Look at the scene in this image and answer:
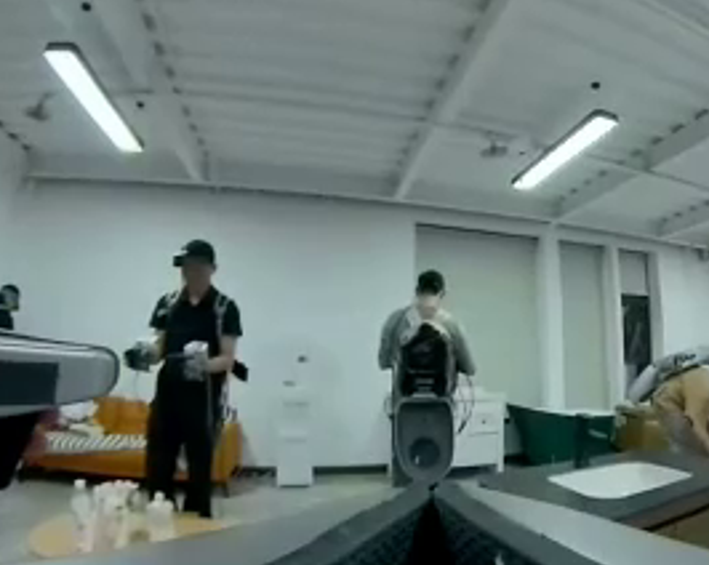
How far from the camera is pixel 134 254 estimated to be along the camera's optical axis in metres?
3.600

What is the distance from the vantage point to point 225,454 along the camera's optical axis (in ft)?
10.010

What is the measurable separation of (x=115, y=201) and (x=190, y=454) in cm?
267.9

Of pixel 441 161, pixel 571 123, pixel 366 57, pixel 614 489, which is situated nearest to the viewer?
pixel 614 489

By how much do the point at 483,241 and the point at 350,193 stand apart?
152.7 cm

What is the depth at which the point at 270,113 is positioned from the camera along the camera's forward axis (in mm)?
2893

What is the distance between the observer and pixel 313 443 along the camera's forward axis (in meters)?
3.489

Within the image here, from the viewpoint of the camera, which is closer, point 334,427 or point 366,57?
point 366,57

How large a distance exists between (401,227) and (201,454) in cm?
271.3

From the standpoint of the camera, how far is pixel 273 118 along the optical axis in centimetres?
296.5

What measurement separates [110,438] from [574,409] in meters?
4.482

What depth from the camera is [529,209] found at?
156.41 inches

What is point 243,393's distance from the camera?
3.510 meters

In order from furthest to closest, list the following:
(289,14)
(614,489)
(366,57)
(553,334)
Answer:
(553,334) → (366,57) → (289,14) → (614,489)

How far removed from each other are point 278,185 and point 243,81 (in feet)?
4.123

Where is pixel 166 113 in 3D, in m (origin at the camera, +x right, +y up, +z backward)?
(-1.309, 1.141, -2.626)

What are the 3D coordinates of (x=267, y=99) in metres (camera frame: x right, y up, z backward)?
(-0.634, 1.270, -2.739)

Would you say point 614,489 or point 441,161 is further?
point 441,161

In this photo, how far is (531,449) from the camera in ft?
11.081

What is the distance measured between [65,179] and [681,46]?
501.8cm

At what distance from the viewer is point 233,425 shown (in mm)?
3297

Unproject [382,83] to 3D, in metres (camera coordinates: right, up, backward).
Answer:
(0.147, 1.272, -2.451)
